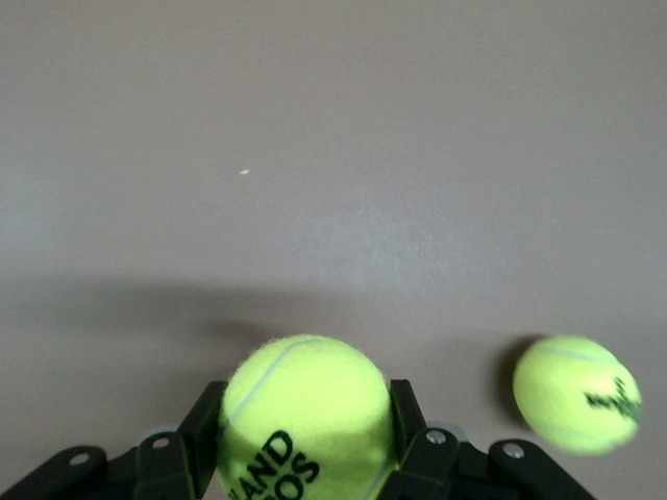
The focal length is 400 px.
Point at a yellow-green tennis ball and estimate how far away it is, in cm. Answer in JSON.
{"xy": [577, 396], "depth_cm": 22.4}
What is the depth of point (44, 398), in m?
0.255
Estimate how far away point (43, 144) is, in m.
0.267
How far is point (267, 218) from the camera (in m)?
0.274
